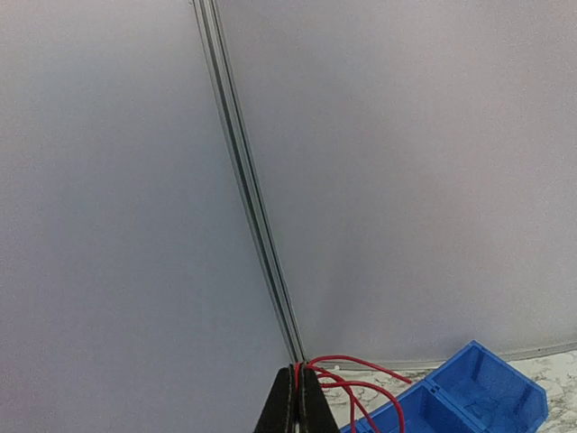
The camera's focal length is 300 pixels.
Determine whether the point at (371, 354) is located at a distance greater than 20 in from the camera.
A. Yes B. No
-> A.
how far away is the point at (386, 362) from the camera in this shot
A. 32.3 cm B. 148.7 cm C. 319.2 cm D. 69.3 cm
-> D.
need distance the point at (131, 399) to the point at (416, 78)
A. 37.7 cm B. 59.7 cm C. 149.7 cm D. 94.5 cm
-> B.
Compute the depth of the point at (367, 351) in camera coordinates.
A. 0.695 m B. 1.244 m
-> A.
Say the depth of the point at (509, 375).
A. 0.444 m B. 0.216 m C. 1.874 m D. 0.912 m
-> A.
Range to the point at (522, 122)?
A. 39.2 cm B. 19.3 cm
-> A.
